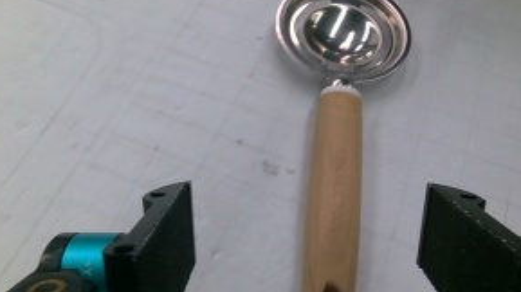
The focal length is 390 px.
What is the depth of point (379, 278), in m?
0.170
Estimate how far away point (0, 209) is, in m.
0.176
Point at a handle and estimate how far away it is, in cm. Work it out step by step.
Pixel: (332, 222)
Edges: (307, 224), (359, 227)
Span in pixels = sqrt((359 - 307)**2 + (227 - 224)**2) = 52 px
Actual span ~ 2.2 cm
Depth = focal length * actual span / span in pixels = 390 * 2.2 / 52 = 16.5 cm
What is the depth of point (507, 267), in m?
0.073
